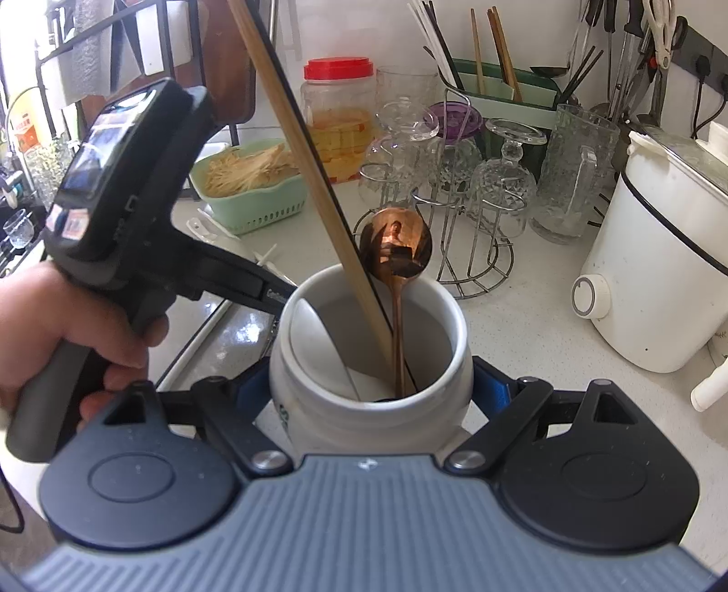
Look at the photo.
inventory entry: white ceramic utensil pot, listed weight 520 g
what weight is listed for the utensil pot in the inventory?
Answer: 520 g
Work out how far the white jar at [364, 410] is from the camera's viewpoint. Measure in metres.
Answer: 0.088 m.
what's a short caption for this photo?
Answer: gripper at a cluttered kitchen counter
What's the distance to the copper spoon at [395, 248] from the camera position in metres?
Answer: 0.118 m.
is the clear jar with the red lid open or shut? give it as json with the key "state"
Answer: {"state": "shut"}
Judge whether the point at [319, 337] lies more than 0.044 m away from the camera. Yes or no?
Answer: Yes.
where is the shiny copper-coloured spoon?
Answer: it's standing in the white ceramic pot between the gripper's jaws.
